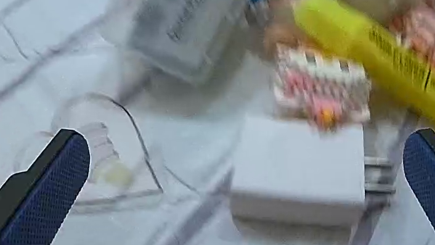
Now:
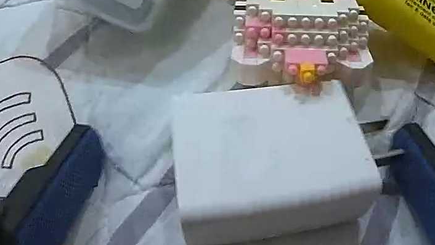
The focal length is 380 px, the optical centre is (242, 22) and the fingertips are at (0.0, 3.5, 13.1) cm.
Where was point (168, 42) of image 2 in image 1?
[215, 89]
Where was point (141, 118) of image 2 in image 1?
[196, 145]
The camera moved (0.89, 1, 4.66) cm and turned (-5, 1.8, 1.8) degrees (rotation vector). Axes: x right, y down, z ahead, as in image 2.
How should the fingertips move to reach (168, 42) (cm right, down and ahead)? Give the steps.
Match in image 1: (215, 89)
Lens distortion: small
Corrected for the turn = (215, 89) rotated by (5, -1.8, -1.8) degrees = (205, 56)
Shift in x = 205 − 168 = 37 px
Pixels from centre = 205 − 242 = -37 px
Depth = (focal length × move right − pixels from centre × move ahead) / shift = (380 × 0.89 − (-37) × 4.66) / 37 = (338.2 − (-172.42)) / 37 = 510.62 / 37 = 13.8 cm
Right of the camera = (x − centre x) × depth / focal length = (168 − 242) × 13.8 / 380 = -2.7 cm
Down from the camera = (y − centre y) × depth / focal length = (42 − 22) × 13.8 / 380 = 0.7 cm
Offset = (right, down, depth) − fingertips = (-2.7, 0.7, 13.8) − (0.0, 3.5, 13.1) = (-2.7, -2.8, 0.7) cm
If I closed now, would that point be between the fingertips? no
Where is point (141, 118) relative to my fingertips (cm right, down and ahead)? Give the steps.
Match in image 1: (196, 145)
Lens distortion: too large to triangulate
Depth by eye ≈ 11.6 cm
Right of the camera ≈ -3.3 cm
Down from the camera ≈ 3.1 cm
Offset = (right, down, depth) − fingertips = (-3.3, 3.1, 11.6) − (0.0, 3.5, 13.1) = (-3.3, -0.4, -1.5) cm
If I closed now, would that point be between the fingertips? maybe
